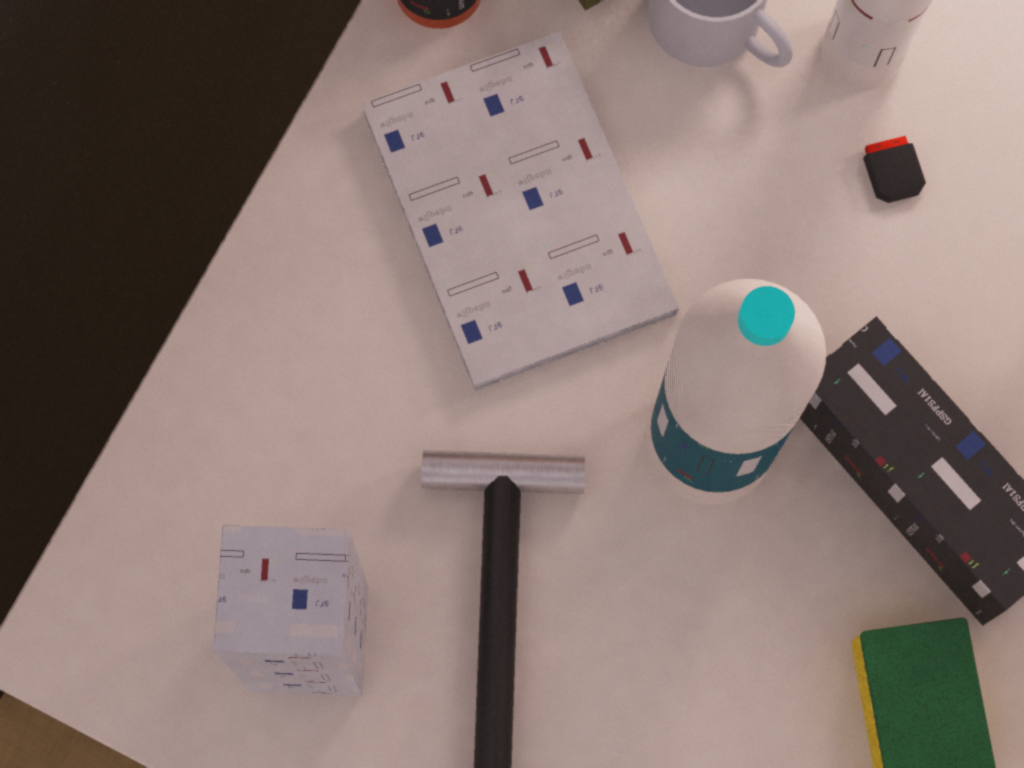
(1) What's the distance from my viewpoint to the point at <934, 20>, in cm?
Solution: About 155 cm.
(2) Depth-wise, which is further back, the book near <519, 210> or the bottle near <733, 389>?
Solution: The book.
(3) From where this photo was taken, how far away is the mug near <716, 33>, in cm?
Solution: About 148 cm.
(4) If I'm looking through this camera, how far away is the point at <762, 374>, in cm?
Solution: About 120 cm.
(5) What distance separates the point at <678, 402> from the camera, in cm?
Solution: About 128 cm.
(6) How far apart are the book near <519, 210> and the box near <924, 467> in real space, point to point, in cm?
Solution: About 33 cm.
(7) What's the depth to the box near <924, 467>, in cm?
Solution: About 139 cm.
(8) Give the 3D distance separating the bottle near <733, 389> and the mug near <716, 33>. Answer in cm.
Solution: About 37 cm.
